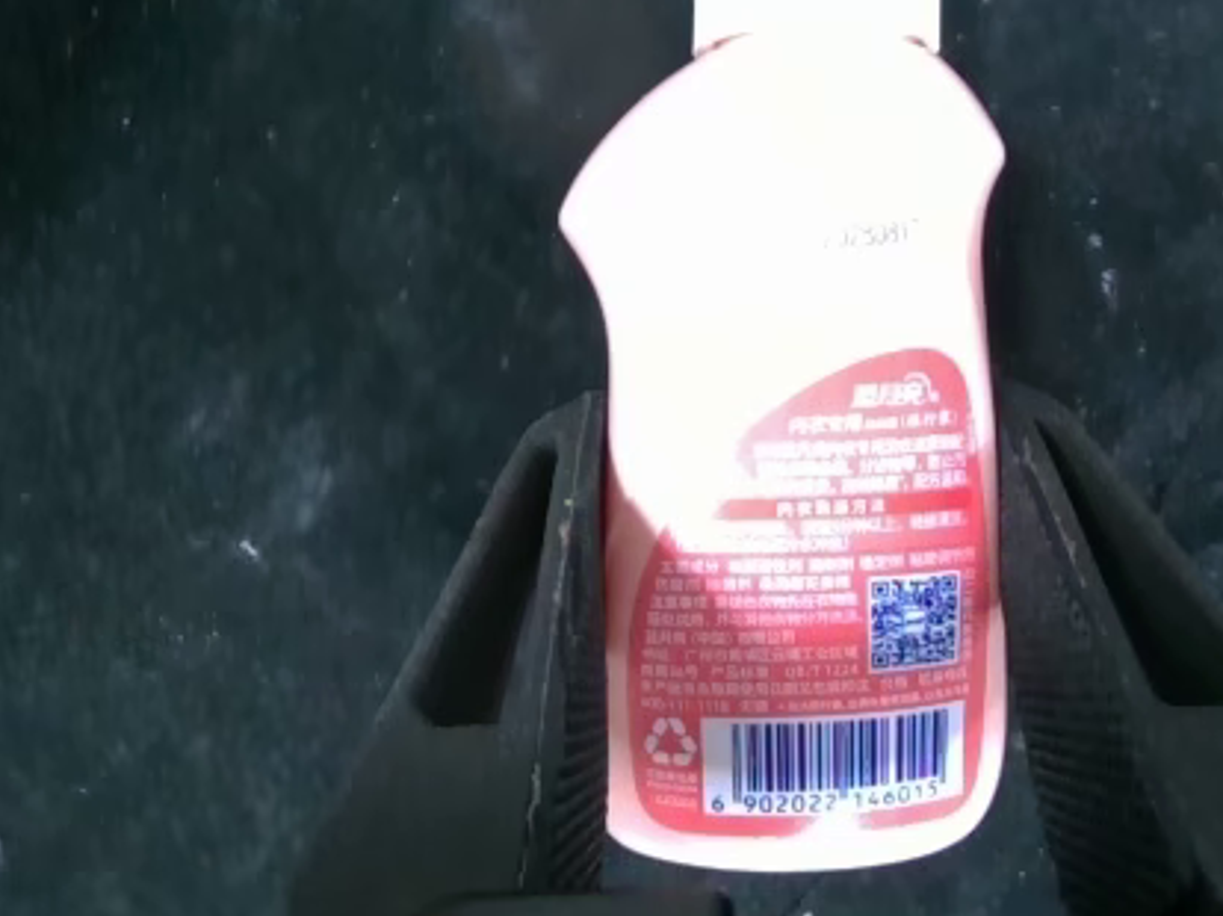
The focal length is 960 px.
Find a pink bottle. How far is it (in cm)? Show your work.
Position in the image: (772, 220)
Edges: (610, 399), (992, 397)
Size in the image = √((992 - 610)² + (399 - 397)²) = 382 px
Physical size ≈ 4.1 cm
Distance = focal length · physical size / size in the image = 960 · 4.1 / 382 = 10.3 cm
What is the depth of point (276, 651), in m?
0.131
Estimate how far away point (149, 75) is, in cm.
12.0
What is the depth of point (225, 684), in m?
0.132
